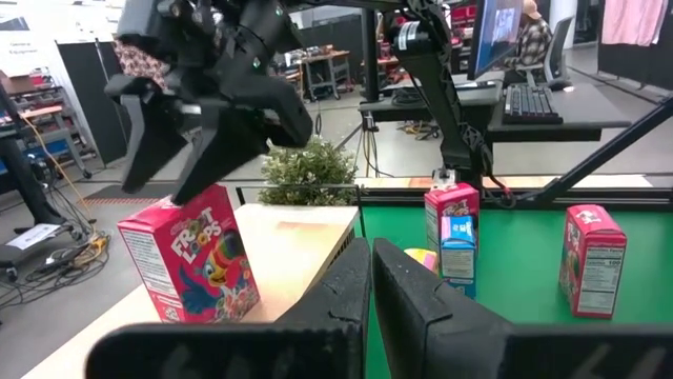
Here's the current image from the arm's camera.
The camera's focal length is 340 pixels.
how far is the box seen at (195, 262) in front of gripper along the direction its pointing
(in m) 0.137 meters.
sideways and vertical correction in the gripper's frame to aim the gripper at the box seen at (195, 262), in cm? Left by 12.5 centimeters / down by 8.8 centimeters.
